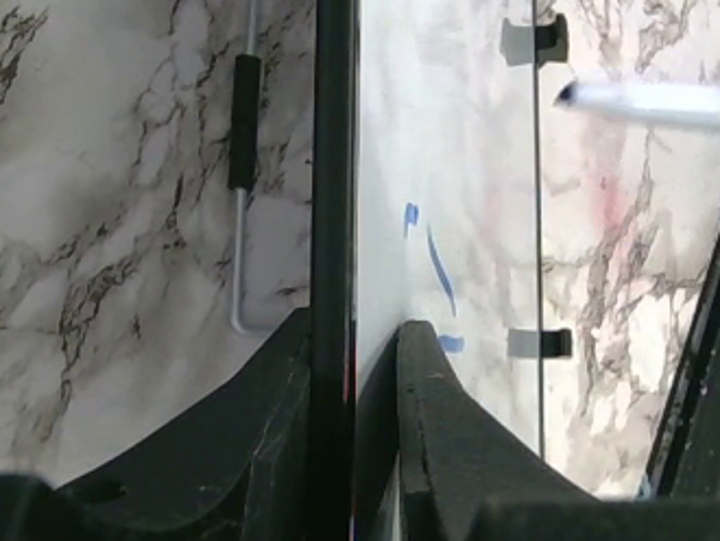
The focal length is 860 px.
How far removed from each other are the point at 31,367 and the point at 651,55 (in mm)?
396

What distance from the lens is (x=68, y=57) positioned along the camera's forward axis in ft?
0.981

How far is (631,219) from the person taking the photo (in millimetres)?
483

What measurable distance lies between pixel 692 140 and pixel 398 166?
1.433 ft

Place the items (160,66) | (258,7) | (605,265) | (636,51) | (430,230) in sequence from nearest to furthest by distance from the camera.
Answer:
(430,230) < (160,66) < (258,7) < (605,265) < (636,51)

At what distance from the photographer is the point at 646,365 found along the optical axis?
0.480 m

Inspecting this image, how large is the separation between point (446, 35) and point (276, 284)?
0.588 feet

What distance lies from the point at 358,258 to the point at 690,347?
438mm

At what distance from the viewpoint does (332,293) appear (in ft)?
0.378

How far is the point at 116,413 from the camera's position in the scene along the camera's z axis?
0.301 m

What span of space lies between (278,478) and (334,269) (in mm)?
33

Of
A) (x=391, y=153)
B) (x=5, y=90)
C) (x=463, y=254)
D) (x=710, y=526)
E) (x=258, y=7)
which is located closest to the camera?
(x=710, y=526)

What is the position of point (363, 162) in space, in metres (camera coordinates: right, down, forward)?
(0.001, -0.016, 0.122)

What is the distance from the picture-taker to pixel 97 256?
0.300 m

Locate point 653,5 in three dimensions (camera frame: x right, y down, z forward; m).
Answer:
(0.181, -0.164, 0.514)

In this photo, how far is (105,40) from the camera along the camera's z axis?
0.307 metres

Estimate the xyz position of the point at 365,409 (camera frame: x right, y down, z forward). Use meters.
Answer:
(0.001, 0.019, 0.119)

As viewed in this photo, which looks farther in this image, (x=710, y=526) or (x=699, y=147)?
(x=699, y=147)

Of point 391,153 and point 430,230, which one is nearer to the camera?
point 391,153

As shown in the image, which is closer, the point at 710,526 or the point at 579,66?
the point at 710,526

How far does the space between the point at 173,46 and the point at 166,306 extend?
0.098 meters

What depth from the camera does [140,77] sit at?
1.030ft

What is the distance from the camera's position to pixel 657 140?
1.652 feet
